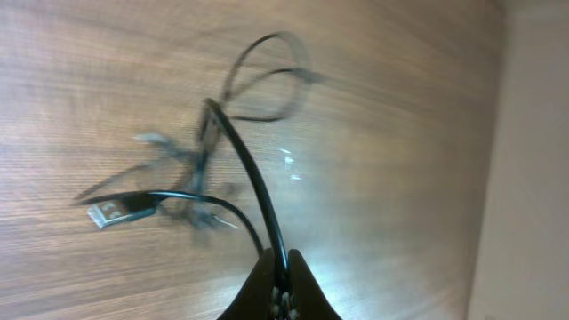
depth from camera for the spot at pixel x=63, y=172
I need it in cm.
23 cm
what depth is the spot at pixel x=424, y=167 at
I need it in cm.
51 cm
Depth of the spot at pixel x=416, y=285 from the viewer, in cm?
54 cm
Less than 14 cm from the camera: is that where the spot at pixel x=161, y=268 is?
nope
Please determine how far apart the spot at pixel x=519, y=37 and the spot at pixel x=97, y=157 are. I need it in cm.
80 cm
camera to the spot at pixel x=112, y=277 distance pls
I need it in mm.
258 mm
